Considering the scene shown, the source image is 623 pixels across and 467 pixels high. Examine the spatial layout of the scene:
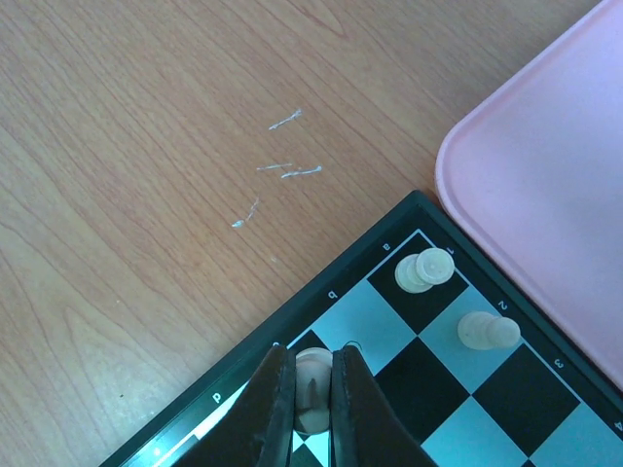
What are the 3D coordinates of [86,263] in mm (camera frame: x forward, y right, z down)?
(185, -111, 15)

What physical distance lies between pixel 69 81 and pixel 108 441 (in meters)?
0.18

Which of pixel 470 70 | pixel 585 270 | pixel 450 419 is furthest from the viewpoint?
pixel 470 70

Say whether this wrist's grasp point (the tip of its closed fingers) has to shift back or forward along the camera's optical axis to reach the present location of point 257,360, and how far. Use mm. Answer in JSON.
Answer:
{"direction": "forward", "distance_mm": 63}

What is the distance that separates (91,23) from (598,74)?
0.28 metres

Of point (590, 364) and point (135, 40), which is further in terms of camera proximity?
point (135, 40)

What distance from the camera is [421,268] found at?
136mm

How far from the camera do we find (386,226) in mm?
170

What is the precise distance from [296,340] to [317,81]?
0.13 meters

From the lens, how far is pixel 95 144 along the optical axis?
198 mm

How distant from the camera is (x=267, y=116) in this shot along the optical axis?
0.654 ft

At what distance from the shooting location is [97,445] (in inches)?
6.66

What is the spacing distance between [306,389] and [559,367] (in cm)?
12.7

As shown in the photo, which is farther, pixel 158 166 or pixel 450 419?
pixel 158 166

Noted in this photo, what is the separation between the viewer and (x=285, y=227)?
7.38 inches

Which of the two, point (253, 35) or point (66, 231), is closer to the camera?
point (66, 231)

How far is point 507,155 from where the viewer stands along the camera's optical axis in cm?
19.0

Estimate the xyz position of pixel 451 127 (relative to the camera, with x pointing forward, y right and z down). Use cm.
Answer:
(19.6, 7.2, -5.4)

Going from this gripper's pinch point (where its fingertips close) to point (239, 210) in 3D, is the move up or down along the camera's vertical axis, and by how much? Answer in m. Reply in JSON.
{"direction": "up", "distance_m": 0.045}

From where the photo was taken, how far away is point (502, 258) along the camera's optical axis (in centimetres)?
17.6

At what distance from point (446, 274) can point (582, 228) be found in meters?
0.10

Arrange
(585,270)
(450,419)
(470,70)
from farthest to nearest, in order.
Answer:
(470,70) → (585,270) → (450,419)

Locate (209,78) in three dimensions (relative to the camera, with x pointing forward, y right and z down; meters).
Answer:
(0.204, -0.055, -0.083)

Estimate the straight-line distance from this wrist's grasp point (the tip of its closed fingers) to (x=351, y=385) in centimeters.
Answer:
2.7

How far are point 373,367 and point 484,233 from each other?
8.3cm

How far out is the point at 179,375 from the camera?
6.86 inches

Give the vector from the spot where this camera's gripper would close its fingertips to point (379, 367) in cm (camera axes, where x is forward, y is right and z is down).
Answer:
(6.2, 2.7, 2.2)
